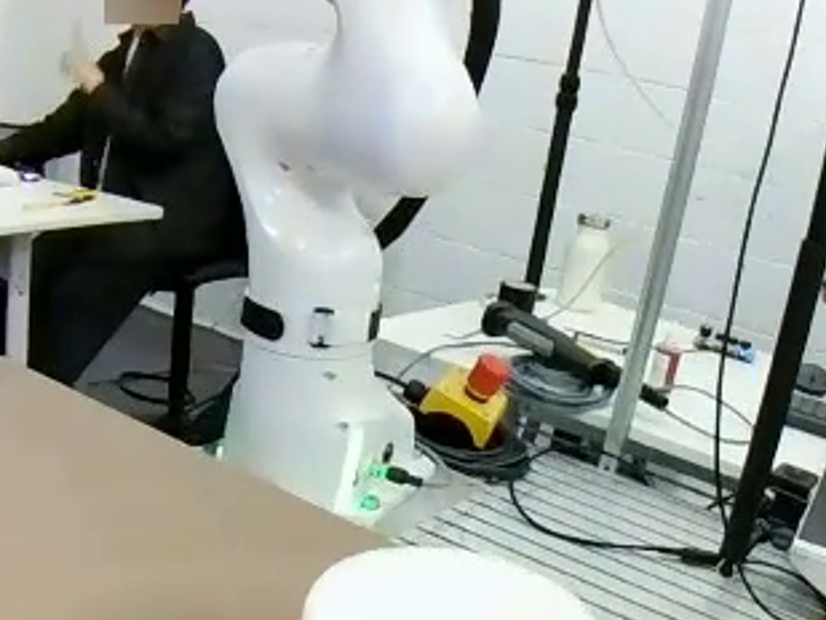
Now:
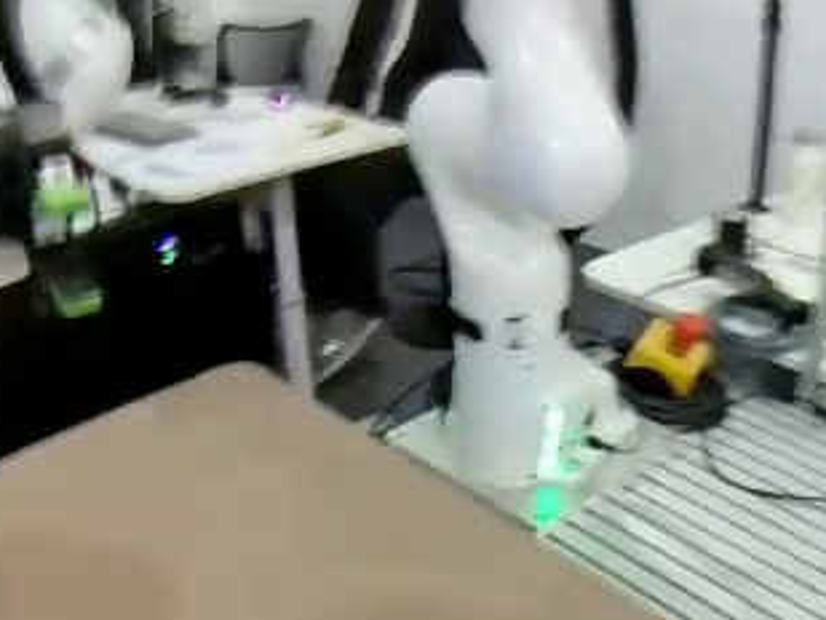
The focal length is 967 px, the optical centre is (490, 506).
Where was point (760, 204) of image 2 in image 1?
[538, 284]
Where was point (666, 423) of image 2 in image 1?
[465, 472]
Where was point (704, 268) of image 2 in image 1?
[492, 330]
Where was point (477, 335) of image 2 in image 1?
[276, 331]
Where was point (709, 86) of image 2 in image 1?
[460, 205]
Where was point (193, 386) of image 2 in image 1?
out of view
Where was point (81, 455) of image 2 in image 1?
out of view
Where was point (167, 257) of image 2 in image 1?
out of view
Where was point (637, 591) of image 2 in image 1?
out of view
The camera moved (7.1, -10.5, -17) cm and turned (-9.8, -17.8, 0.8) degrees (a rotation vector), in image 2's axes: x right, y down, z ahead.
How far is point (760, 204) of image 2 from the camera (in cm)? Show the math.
Same point in image 1: (538, 284)
Lens distortion: too large to triangulate
Depth ≈ 158.8 cm
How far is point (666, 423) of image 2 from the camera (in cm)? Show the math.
Same point in image 1: (465, 472)
Lens distortion: small
Without the rotation = (465, 472) rotated by (9.8, 17.8, -0.8) degrees = (775, 295)
Shift in y = 295 − 423 = -128 px
Pixels from centre = 295 − 506 = -211 px
Depth = (focal length × move down − pixels from centre × move ahead) / shift = (967 × (-10.5) − (-211) × (-17)) / (-128) = (-10153.5 − 3587) / (-128) = -13740.5 / (-128) = 107.3 cm
